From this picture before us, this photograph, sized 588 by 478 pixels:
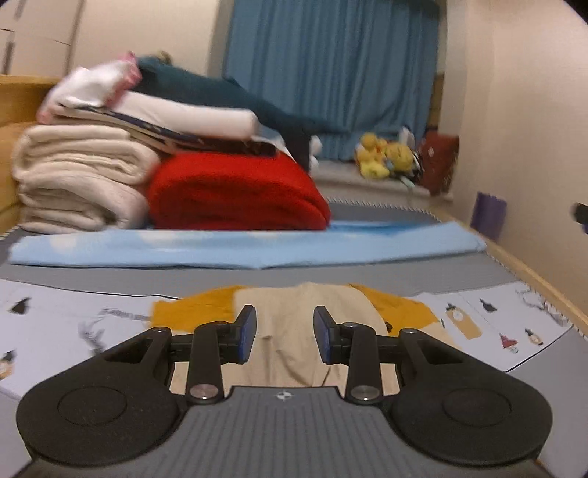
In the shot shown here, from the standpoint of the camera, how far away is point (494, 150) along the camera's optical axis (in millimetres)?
1244

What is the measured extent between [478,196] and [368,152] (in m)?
0.698

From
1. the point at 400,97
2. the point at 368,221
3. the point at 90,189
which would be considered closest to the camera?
the point at 90,189

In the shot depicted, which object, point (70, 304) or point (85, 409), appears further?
point (70, 304)

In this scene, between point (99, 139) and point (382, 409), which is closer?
point (382, 409)

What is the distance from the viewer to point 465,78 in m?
1.151

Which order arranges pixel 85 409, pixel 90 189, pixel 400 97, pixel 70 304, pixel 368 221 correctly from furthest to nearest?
pixel 400 97 → pixel 368 221 → pixel 90 189 → pixel 70 304 → pixel 85 409

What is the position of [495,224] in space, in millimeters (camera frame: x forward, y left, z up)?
(1191, -1174, 122)

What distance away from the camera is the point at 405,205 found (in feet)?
4.641

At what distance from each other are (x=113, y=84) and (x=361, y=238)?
97.7 cm

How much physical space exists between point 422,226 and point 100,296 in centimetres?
114.4

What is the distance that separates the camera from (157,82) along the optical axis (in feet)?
2.443

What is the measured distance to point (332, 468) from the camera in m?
0.037

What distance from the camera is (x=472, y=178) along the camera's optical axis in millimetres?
1339

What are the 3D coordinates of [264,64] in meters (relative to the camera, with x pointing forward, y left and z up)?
(1.598, 0.158, 1.269)

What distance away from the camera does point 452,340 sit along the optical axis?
0.466 metres

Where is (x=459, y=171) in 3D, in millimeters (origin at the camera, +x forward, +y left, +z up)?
(1380, -1057, 456)

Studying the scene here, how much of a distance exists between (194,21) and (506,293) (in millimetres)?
1700

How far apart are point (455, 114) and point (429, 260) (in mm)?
1115

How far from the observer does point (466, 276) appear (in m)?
0.768

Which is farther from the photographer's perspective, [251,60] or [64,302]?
[251,60]

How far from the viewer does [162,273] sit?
1.951 ft

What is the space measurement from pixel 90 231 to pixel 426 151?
1.736 meters
